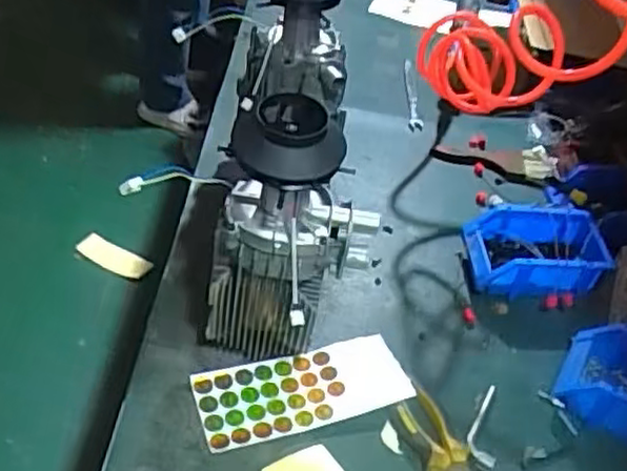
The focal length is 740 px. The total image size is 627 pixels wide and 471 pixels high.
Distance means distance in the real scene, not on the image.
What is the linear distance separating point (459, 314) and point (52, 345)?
106.2 centimetres

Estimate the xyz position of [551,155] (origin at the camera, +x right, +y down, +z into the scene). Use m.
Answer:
(0.404, -0.136, 1.252)

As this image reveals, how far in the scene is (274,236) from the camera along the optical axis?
28.94 inches

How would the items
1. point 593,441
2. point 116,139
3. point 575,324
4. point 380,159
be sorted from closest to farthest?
point 593,441 < point 575,324 < point 380,159 < point 116,139

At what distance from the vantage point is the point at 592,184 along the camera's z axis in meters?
1.150

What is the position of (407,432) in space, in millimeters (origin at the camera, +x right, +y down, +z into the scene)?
(107, 225, 838)

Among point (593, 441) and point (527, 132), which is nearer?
point (593, 441)

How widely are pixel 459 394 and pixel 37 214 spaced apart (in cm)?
130.2

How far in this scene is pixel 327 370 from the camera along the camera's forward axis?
889 mm

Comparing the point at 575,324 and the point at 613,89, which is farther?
the point at 613,89

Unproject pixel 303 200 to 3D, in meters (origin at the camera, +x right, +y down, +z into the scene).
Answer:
(-0.010, -0.037, 0.773)

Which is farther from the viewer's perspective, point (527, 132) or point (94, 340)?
point (94, 340)

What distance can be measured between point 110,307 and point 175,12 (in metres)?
0.759

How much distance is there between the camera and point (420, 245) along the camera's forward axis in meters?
1.095

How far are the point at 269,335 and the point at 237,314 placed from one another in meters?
0.067

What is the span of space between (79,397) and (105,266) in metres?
0.356

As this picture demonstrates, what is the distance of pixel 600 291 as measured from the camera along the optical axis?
1006 mm

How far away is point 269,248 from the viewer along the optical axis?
2.436ft

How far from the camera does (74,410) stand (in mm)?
1594

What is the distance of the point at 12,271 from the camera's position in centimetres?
180.0

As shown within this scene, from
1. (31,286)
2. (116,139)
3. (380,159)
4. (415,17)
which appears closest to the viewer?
(380,159)

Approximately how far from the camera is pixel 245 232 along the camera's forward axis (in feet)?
2.429
